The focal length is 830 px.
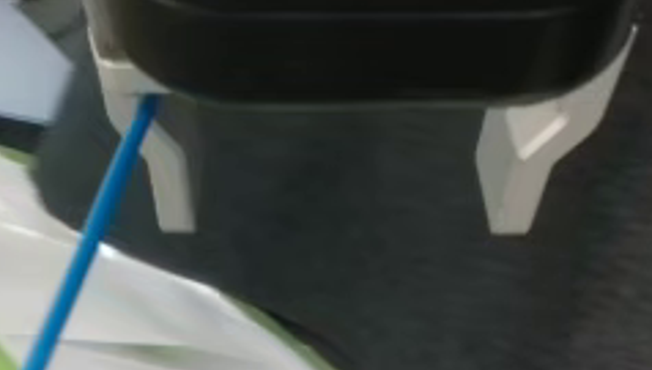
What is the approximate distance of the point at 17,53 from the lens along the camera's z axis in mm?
1180

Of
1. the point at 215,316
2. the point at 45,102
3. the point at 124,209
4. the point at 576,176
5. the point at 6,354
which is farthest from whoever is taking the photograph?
the point at 45,102

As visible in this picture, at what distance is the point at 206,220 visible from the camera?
0.899 meters

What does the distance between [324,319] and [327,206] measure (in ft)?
0.402

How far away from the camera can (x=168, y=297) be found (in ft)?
2.643

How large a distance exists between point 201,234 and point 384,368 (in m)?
0.254

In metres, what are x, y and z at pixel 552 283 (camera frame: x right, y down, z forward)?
(0.166, 0.072, 0.626)

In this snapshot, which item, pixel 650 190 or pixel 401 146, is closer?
pixel 650 190

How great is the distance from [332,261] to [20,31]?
702mm

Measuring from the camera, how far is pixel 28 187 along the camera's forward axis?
0.917 meters

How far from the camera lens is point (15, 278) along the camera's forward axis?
25.18 inches

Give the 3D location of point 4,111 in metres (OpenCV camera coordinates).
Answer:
(-0.389, -0.089, 0.988)

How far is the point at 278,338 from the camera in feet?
2.785

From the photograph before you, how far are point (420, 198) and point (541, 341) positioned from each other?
0.609 ft

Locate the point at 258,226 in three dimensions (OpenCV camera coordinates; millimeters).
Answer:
(-73, 44, 897)

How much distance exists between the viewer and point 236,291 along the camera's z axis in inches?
35.73

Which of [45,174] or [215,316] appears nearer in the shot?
[215,316]

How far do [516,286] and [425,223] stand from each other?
0.129m

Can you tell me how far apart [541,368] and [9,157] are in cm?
65.0

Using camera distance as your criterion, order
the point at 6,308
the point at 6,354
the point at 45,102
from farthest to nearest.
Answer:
the point at 45,102, the point at 6,308, the point at 6,354

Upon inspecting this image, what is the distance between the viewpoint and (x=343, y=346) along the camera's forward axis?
868mm

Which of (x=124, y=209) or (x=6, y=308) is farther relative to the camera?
(x=124, y=209)

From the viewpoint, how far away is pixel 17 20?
51.09 inches
